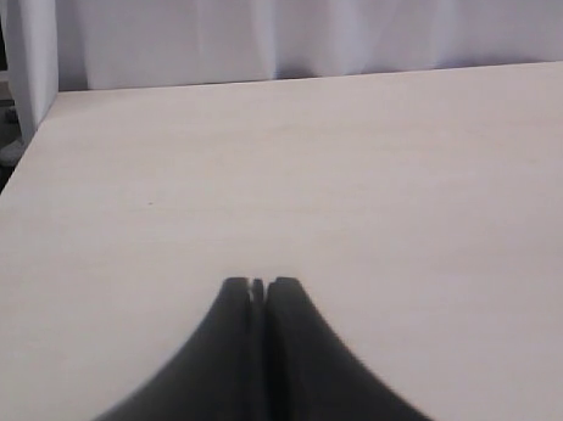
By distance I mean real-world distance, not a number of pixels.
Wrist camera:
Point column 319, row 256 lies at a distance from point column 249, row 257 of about 50 millimetres.
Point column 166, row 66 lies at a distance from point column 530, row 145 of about 382 millimetres.
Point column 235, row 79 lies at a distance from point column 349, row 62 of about 129 millimetres.
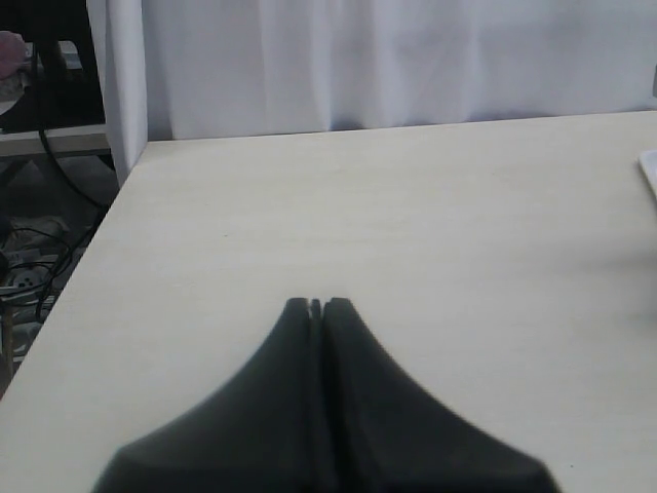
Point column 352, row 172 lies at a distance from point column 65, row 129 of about 438 millimetres.
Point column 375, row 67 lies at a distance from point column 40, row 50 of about 474 millimetres.
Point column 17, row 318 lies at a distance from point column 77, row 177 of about 859 millimetres.
